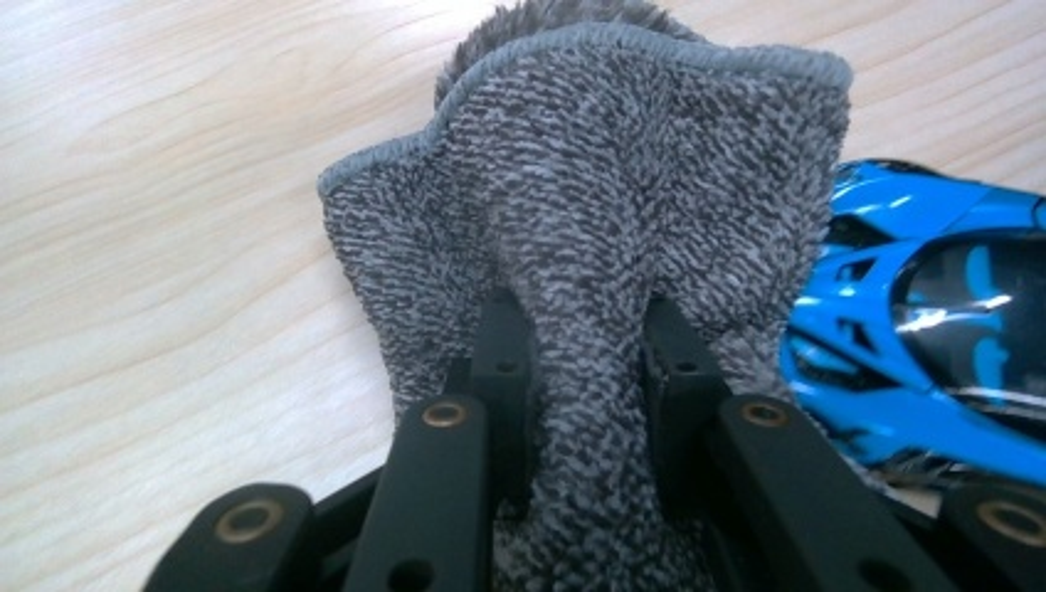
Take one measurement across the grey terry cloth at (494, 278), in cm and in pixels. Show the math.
Real size: about 8.2 cm
Edge pixels: (334, 243), (775, 340)
Size in pixels = sqrt((775 - 334)^2 + (340 - 243)^2) = 452 px
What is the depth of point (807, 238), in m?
0.090
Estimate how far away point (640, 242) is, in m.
0.085
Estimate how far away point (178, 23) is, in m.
0.150
